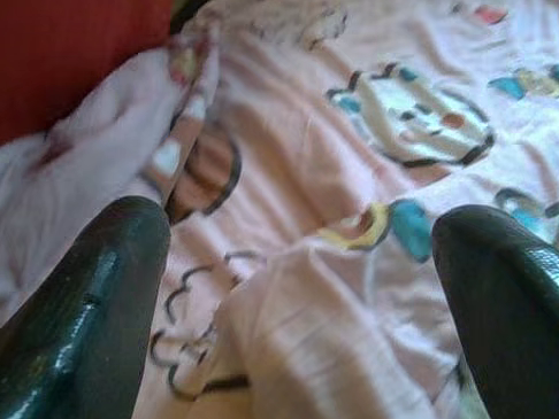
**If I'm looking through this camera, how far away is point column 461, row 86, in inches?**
25.4

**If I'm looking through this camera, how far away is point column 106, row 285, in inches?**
2.7

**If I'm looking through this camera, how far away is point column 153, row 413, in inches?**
13.0

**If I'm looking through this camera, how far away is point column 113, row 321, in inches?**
2.7

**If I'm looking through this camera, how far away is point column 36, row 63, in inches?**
17.6

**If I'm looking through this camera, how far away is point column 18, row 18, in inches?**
15.6

